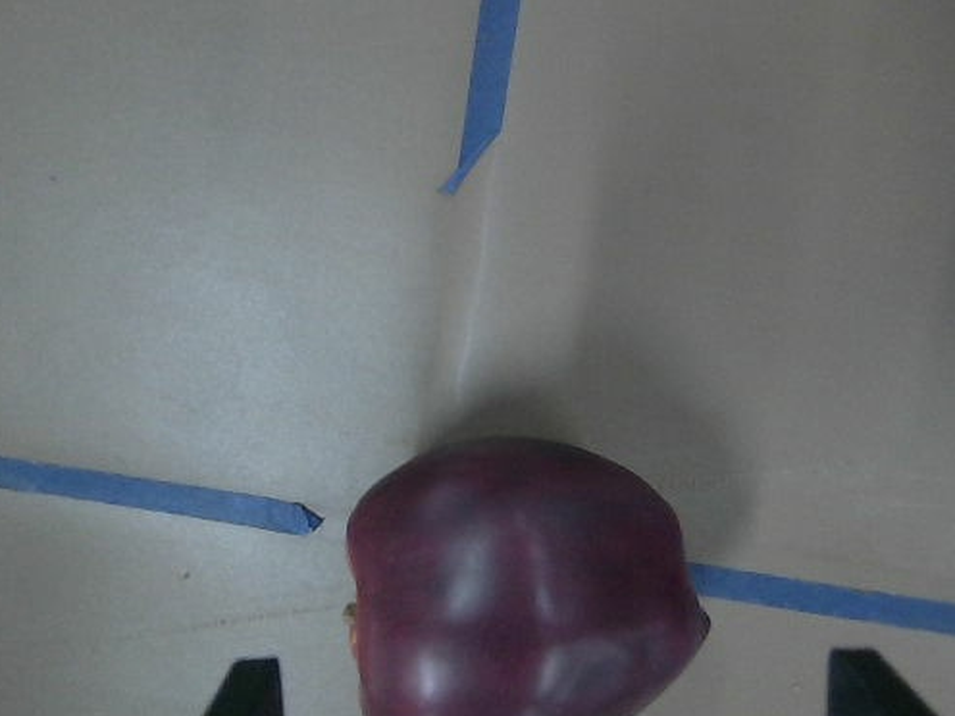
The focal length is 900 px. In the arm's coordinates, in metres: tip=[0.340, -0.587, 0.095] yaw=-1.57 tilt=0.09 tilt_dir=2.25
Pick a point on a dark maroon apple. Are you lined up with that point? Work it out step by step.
Dark maroon apple: at (518, 613)
Going straight down, the gripper lands at: (548, 592)
Offset right in the picture: about -0.007 m
Offset up in the picture: about -0.004 m
Picture right, in the arm's axes = (cos(yaw), sin(yaw)) = (cos(-1.57), sin(-1.57)) = (0.001, -1.000)
Picture up, in the arm's axes = (-sin(yaw), cos(yaw)) = (1.000, 0.001)
Move = offset right * picture right + offset up * picture up = -0.007 * (0.001, -1.000) + (-0.004) * (1.000, 0.001) = (-0.004, 0.007) m
Target = tip + move = (0.340, -0.587) + (-0.004, 0.007) = (0.336, -0.580) m
Length of the move = sqrt((-0.004)^2 + 0.007^2) = 0.008 m
Lined up (within 0.02 m)? 0.008 < 0.02, so yes
